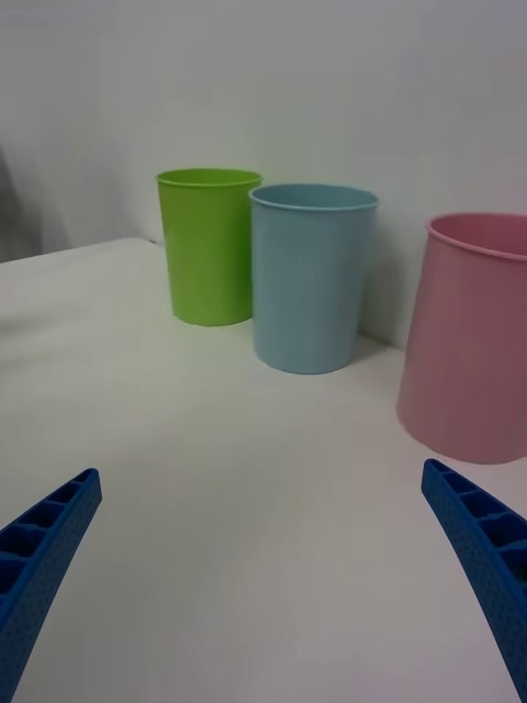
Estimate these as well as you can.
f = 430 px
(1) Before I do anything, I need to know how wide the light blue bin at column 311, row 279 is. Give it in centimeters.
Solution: 14.1 cm.
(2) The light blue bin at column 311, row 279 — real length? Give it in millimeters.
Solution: 266 mm.
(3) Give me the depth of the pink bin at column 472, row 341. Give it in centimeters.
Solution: 38.9 cm.
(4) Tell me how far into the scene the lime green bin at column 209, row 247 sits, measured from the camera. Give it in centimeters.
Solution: 63.7 cm.
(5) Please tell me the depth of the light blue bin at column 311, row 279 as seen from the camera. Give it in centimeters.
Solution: 51.7 cm.
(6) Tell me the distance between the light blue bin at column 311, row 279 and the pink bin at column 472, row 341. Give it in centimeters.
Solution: 19.9 cm.
